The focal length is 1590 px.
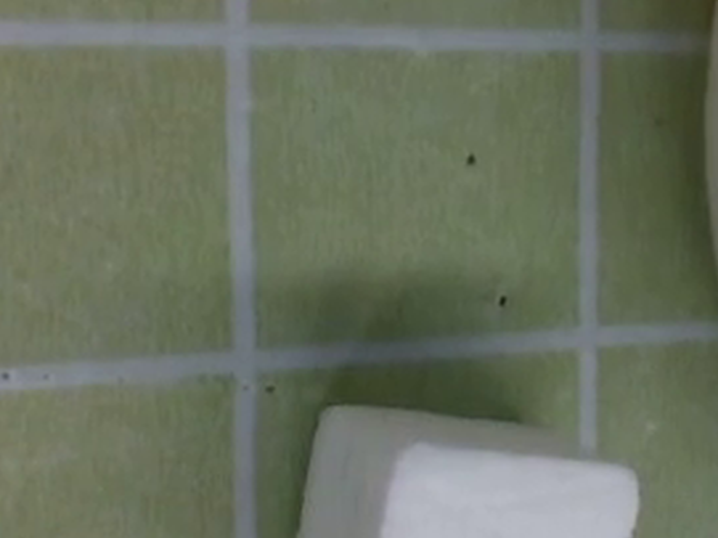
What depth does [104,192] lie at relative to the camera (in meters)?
0.212

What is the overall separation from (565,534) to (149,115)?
77mm

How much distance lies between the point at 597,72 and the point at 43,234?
0.082 m

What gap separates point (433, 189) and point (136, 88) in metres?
0.043

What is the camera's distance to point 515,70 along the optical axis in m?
0.229

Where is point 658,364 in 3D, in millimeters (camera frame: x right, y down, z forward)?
(45, 14, 236)

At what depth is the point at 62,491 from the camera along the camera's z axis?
0.210m

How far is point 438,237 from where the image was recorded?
0.226m

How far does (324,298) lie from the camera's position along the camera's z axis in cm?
22.0

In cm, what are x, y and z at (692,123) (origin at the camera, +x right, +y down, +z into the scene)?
(5.0, -2.2, 23.8)

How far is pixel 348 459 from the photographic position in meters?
0.198

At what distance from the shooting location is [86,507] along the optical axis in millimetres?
211

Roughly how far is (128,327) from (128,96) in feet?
0.099

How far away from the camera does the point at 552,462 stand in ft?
0.650

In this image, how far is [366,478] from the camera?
0.193 m

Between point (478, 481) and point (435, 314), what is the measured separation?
3.6cm

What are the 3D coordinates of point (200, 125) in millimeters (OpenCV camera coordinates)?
(-21, -19, 216)

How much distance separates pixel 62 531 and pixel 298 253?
4.8 centimetres
